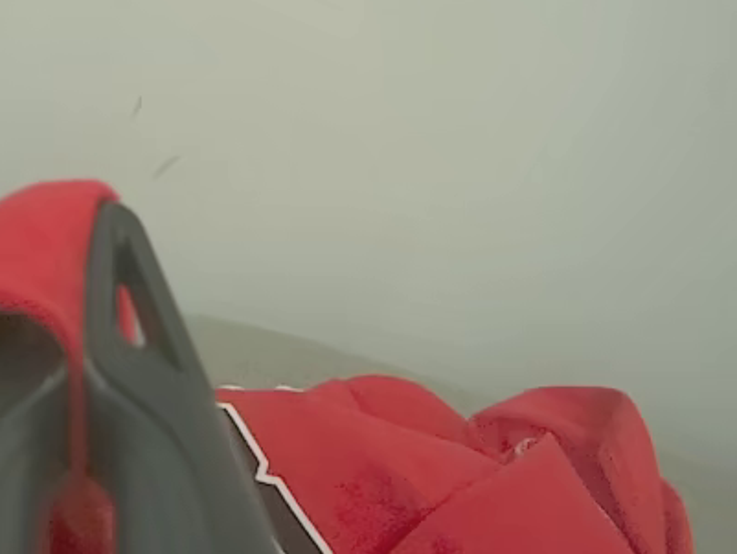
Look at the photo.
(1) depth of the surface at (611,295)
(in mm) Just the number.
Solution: 680
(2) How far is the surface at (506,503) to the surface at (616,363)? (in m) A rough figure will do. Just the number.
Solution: 0.42
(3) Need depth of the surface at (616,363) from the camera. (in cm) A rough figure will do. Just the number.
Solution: 71
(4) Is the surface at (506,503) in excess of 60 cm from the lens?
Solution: no
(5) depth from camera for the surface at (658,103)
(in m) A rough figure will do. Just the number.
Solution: 0.61
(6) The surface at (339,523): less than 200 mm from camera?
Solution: no
